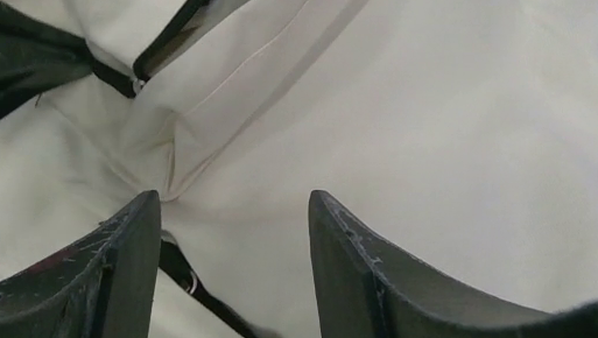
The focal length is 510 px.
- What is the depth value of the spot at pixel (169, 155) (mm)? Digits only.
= 205
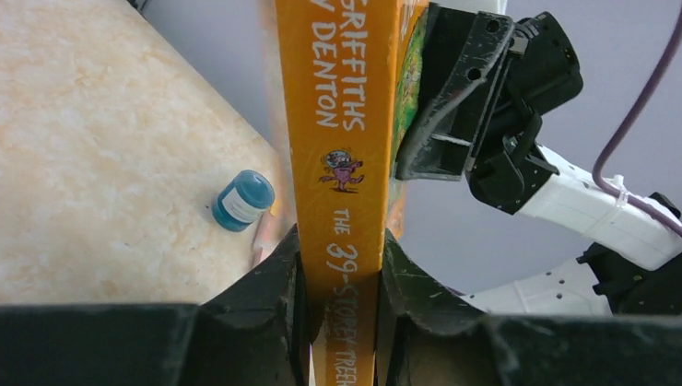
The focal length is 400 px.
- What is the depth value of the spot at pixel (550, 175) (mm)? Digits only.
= 354
